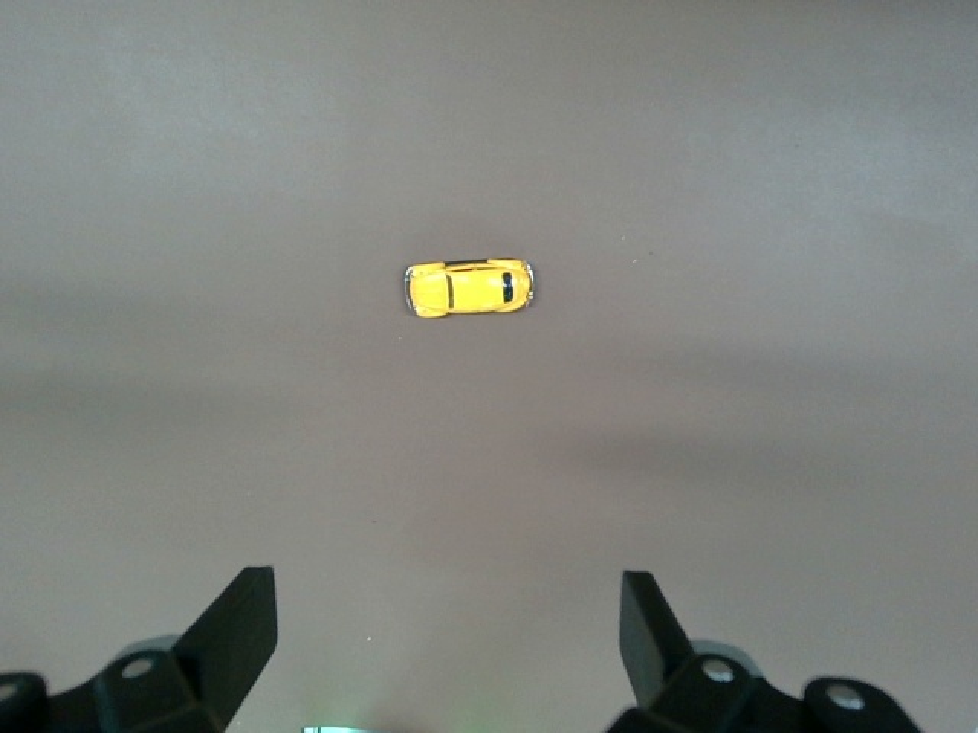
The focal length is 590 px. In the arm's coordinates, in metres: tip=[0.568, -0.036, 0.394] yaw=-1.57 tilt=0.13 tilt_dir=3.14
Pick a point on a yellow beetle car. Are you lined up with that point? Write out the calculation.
Yellow beetle car: pixel (463, 286)
Going straight down, the gripper lands at: (476, 331)
Error right in the image ≈ -0.009 m
Error up in the image ≈ 0.046 m
Image right, in the arm's axes = (cos(yaw), sin(yaw)) = (cos(-1.57), sin(-1.57)) = (0.001, -1.000)
Image up, in the arm's axes = (-sin(yaw), cos(yaw)) = (1.000, 0.001)
Move = error right × image right + error up × image up = -0.009 × (0.001, -1.000) + 0.046 × (1.000, 0.001) = (0.046, 0.009) m
Target = tip + move = (0.568, -0.036) + (0.046, 0.009) = (0.614, -0.027) m
Distance to move = √(0.046² + 0.009²) = 0.047 m
Lined up (within 0.02 m)? 0.047 ≥ 0.02, so no
